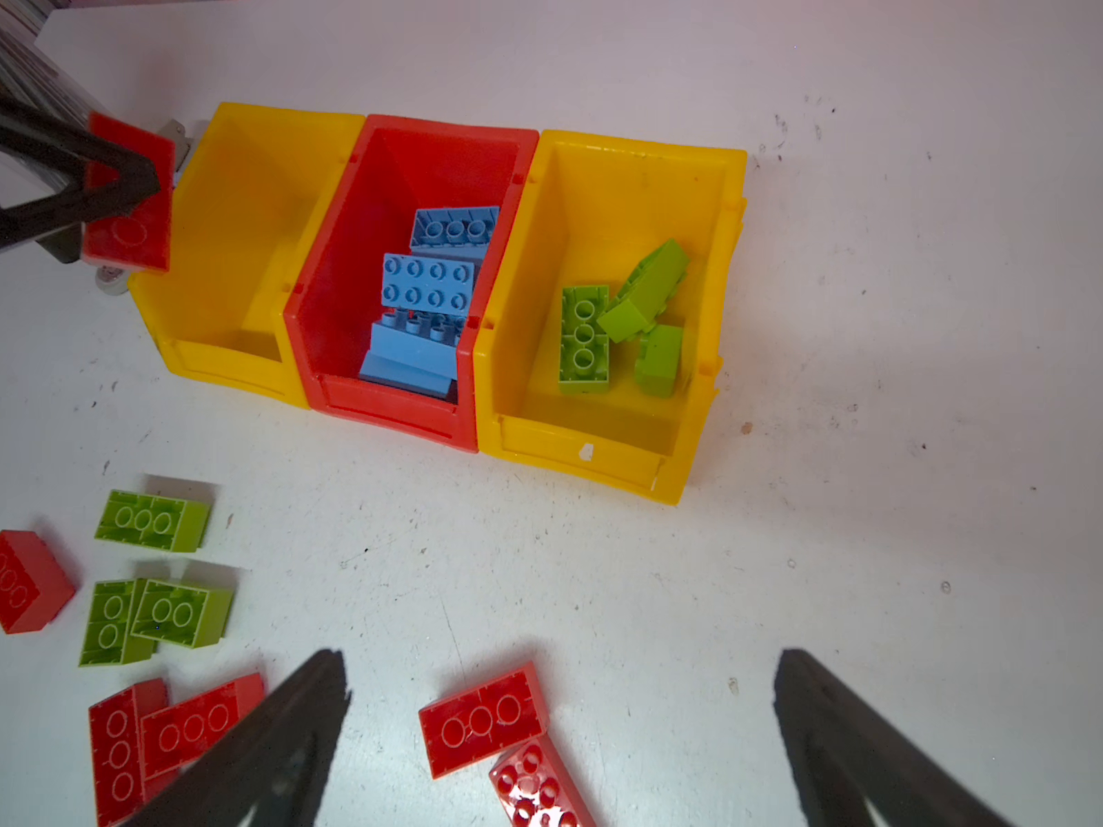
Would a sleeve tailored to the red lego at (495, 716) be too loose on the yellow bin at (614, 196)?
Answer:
No
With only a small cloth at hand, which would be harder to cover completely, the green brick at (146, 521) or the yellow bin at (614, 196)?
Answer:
The yellow bin
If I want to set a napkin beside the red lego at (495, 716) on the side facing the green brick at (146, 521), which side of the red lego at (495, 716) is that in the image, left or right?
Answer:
Left
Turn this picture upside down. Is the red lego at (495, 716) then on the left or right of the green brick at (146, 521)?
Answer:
Left
